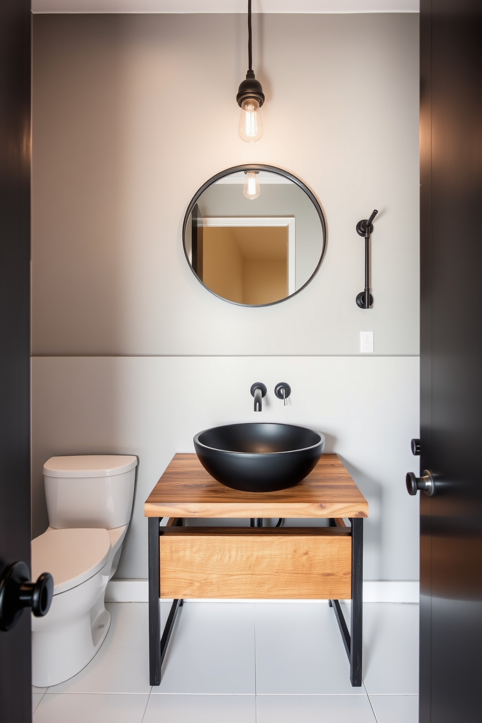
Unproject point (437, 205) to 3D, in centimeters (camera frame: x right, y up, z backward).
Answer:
(39, 31, -84)

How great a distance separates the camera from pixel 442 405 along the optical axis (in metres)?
0.82

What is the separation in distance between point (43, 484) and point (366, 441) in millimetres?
1396

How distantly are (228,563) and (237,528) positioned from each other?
11cm

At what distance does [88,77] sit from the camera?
69.7 inches

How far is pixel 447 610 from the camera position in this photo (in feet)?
2.53

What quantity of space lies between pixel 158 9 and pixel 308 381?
1.66 metres

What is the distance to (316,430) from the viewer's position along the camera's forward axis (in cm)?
179

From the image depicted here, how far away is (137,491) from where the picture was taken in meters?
1.82

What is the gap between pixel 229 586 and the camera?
1.35 m

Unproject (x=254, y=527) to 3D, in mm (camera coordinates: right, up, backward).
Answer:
(48, -571, -1451)

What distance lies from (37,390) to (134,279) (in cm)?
63

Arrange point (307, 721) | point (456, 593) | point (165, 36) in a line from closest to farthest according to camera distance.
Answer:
1. point (456, 593)
2. point (307, 721)
3. point (165, 36)

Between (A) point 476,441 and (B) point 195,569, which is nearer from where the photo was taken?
(A) point 476,441

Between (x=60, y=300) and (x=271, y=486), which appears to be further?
(x=60, y=300)

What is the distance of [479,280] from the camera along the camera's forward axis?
674mm

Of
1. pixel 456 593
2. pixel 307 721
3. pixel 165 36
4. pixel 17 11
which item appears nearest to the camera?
pixel 17 11

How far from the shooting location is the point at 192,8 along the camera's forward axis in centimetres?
173

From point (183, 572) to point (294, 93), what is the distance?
1889 millimetres

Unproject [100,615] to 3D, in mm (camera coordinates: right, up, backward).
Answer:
(-557, -1011, -1677)

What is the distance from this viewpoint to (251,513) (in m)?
1.30

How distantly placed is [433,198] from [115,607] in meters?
1.90
